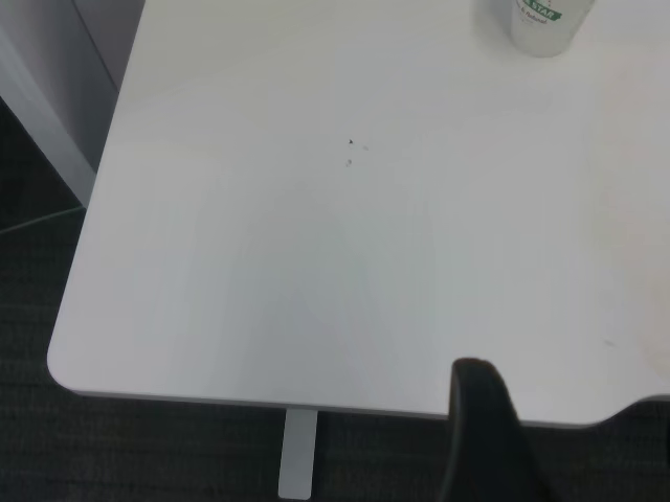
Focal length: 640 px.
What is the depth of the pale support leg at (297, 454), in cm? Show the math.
True size ≈ 6.5 cm
Edge pixels: (282, 453), (313, 455)
Size in pixels = sqrt((313 - 282)^2 + (455 - 453)^2) = 31 px
Depth = focal length * true size / size in pixels = 640 * 6.5 / 31 = 134.2 cm
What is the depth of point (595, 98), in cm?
58.8
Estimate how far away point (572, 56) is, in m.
0.610
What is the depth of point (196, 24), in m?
0.646
